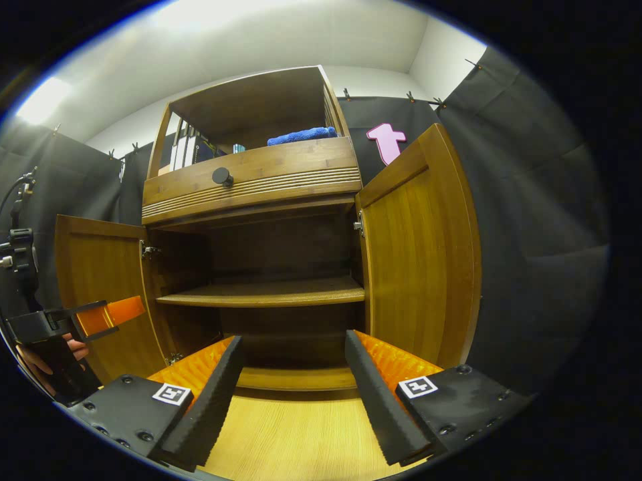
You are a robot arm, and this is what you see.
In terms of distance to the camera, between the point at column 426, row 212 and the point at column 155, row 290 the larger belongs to the point at column 155, row 290.
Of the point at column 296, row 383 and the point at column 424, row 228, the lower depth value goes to the point at column 424, row 228.
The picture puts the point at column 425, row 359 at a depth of 0.173 m.
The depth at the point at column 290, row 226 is 0.787 m.
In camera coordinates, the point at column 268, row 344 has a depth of 0.678 m.
